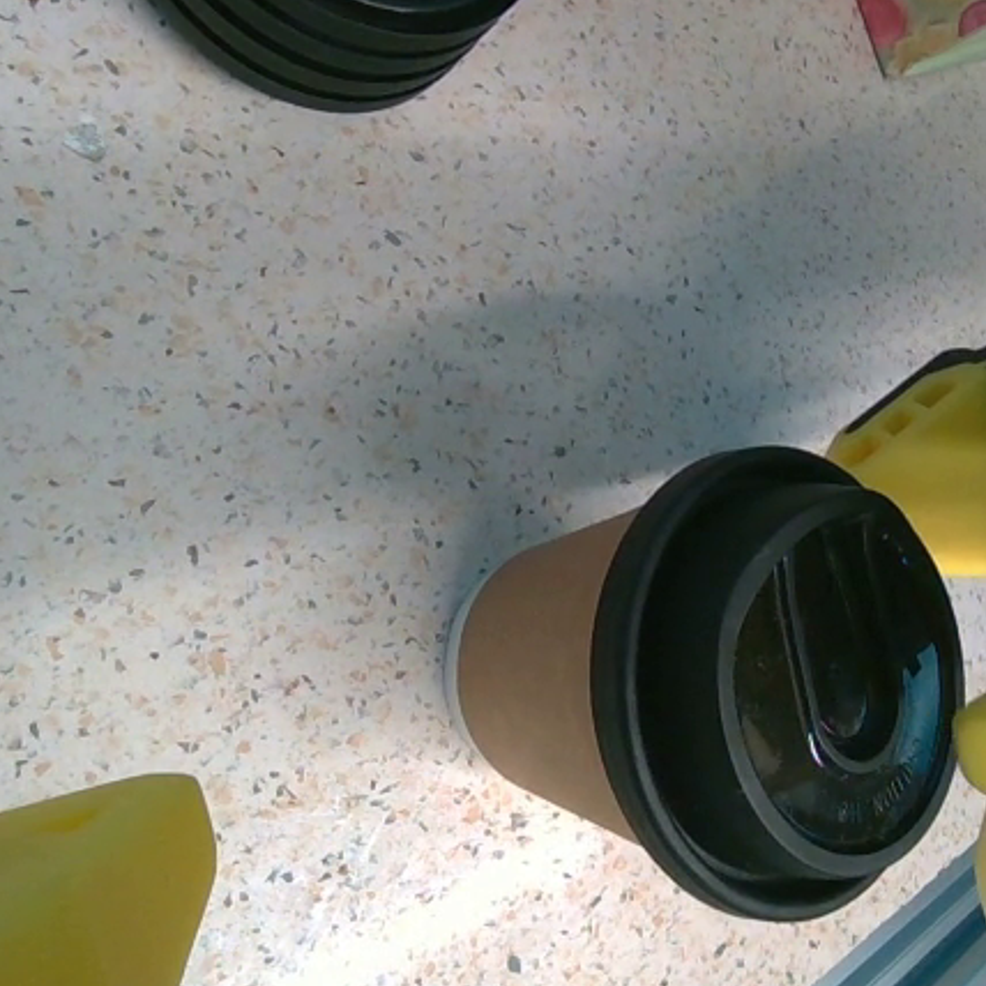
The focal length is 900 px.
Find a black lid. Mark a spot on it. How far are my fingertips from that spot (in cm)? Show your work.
Where the fingertips would meet: pixel (592, 823), depth ≈ 9.3 cm
Black lid: pixel (777, 669), depth ≈ 15.3 cm
Forward = object depth − fingertip depth = 15.3 − 9.3 = 6.0 cm
Right of the fingertips ≈ 3.2 cm
Down from the fingertips ≈ -0.4 cm
Distance = √(forward² + right² + down²) = √(6.0² + 3.2² + (-0.4)²) = 6.8 cm
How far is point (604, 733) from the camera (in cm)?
15.0
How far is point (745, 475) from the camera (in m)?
0.170
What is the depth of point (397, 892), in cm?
21.5
